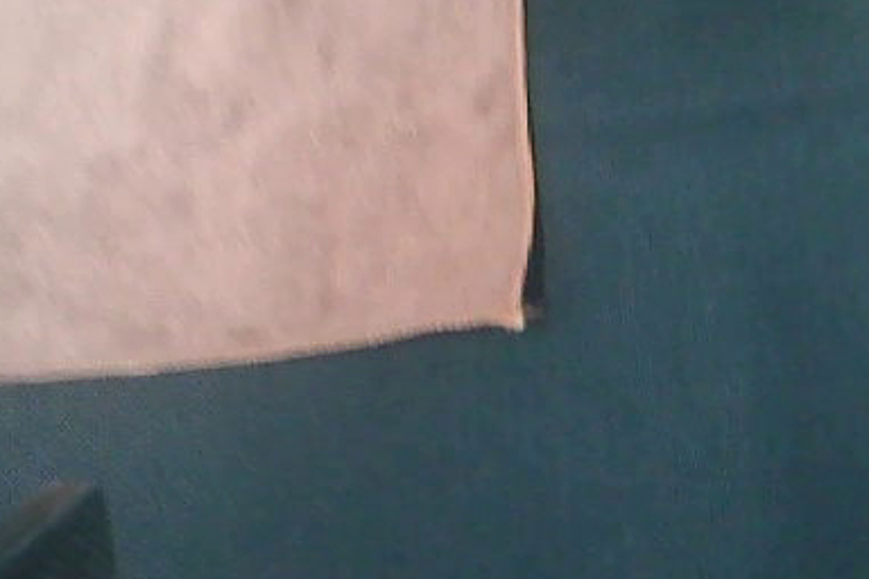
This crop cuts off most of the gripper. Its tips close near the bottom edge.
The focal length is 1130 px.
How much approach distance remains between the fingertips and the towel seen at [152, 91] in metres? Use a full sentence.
Counting only the direction the gripper points, the towel seen at [152, 91] is ahead of the jaw tips by 0.352 m.
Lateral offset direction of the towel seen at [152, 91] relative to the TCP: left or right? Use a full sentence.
To bring the tool in line with the towel seen at [152, 91], nudge it left.
